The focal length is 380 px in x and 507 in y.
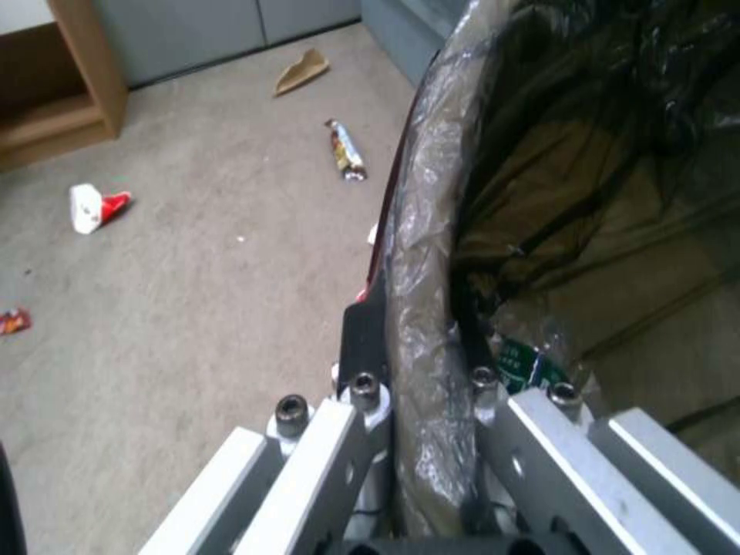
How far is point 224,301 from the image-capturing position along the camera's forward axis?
2.560 feet

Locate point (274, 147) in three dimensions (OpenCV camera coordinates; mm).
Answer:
(-274, -297, 1110)

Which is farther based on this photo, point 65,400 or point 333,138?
point 333,138

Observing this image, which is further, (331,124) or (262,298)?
(331,124)

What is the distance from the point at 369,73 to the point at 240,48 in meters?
0.570

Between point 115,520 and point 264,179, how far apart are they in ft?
2.210

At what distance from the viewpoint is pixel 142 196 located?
1027 mm

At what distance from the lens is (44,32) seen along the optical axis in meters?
1.181

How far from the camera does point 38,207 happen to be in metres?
1.043

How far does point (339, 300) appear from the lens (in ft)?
2.481

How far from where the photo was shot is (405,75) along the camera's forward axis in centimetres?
127.3

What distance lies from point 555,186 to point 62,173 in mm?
1406

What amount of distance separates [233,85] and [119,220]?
60.5 centimetres

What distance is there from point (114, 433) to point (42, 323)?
332 mm

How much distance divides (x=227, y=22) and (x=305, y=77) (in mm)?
397

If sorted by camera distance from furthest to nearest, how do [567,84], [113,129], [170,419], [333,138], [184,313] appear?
1. [113,129]
2. [333,138]
3. [184,313]
4. [170,419]
5. [567,84]

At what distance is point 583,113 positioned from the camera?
0.581 feet

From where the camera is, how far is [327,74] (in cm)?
135.7

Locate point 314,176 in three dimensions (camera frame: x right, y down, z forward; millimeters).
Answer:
(-142, -211, 1008)

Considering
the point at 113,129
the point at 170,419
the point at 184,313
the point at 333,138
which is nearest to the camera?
the point at 170,419

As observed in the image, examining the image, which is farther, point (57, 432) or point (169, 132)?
point (169, 132)

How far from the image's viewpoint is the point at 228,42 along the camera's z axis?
1.483m

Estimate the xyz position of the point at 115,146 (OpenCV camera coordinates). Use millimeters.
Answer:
(-810, -328, 1197)
